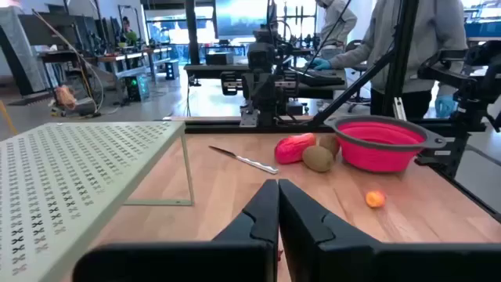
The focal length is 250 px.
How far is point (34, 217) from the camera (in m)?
0.194
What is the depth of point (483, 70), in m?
0.694
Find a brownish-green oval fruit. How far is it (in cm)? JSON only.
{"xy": [317, 156], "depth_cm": 54.5}
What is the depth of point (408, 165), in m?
0.568
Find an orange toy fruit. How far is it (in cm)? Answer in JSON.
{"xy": [374, 197], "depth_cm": 42.9}
